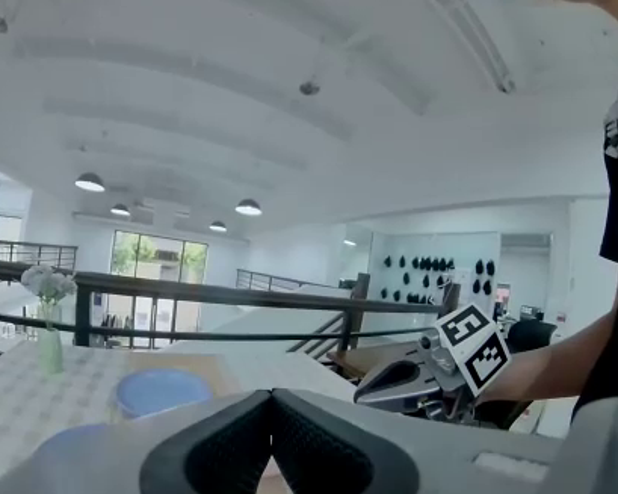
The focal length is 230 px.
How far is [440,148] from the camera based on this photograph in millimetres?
2809

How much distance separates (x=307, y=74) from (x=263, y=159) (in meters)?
1.806

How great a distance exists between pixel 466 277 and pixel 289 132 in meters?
3.692

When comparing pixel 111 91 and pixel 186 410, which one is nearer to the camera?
pixel 186 410

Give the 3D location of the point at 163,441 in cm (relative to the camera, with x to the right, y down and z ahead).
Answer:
(-4.2, 5.8, 4.5)

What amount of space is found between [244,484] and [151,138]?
461.9cm

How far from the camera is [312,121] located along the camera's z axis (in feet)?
10.746

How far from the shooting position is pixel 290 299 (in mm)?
1093

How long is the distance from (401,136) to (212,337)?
11.629 feet

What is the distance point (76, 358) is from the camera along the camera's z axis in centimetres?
44.3

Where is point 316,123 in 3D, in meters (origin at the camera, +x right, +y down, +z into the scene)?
(0.151, -1.866, 3.310)

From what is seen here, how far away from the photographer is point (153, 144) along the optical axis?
11.201 ft

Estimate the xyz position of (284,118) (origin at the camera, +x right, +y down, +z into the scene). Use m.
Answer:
(-0.318, -1.963, 3.293)

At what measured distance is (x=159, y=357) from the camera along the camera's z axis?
0.651m

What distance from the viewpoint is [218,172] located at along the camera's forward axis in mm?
4291

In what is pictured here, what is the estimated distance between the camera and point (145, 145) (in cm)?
339.3

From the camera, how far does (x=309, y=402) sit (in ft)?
0.269

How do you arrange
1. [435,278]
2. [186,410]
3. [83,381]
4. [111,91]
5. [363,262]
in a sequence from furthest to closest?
[363,262], [435,278], [111,91], [83,381], [186,410]

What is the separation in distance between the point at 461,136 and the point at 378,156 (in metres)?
1.240

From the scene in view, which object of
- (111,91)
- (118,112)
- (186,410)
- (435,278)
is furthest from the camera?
(435,278)

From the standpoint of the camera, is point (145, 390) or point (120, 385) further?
point (145, 390)

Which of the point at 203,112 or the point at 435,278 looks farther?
the point at 435,278

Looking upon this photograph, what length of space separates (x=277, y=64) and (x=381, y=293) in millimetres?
4358
